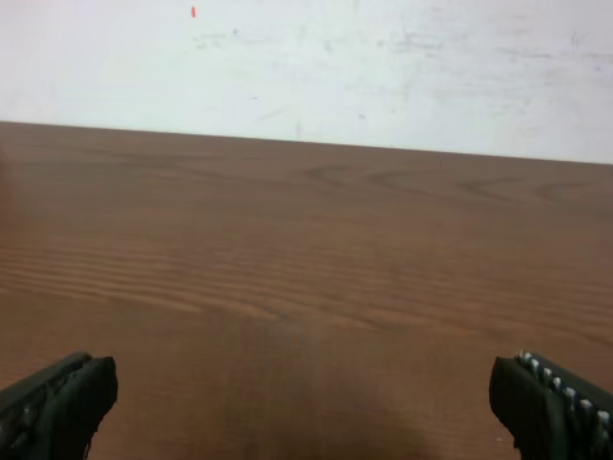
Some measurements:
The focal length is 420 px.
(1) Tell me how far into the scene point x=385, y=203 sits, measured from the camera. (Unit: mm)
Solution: 479 millimeters
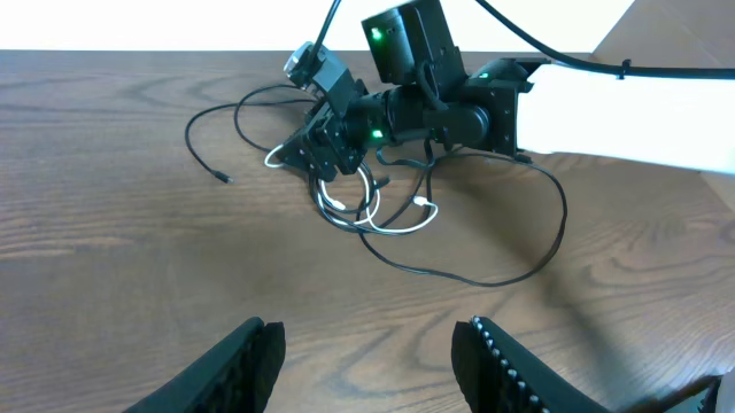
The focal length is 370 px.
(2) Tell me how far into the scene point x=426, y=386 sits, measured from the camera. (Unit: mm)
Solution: 440 millimeters
